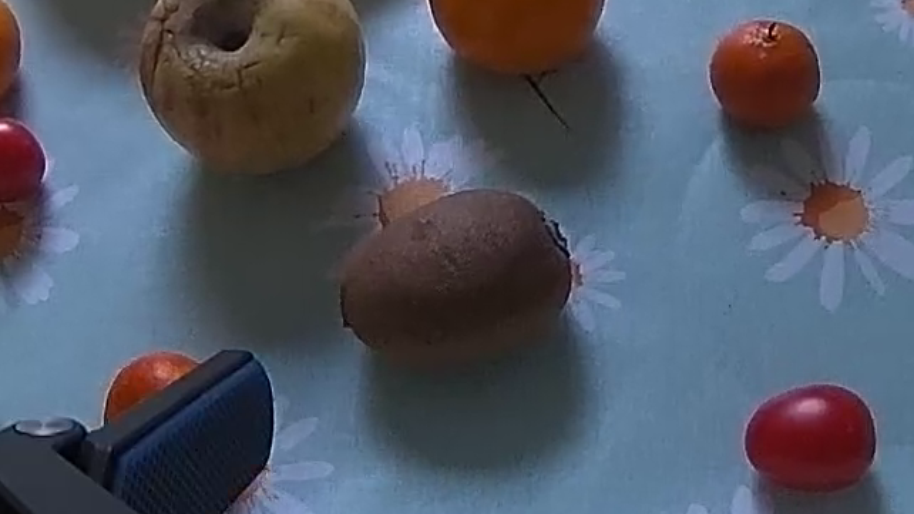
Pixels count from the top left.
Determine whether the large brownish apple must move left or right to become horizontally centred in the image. right
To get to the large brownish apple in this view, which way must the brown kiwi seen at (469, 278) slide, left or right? left
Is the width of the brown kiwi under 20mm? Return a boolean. False
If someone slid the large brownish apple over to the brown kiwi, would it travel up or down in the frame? down
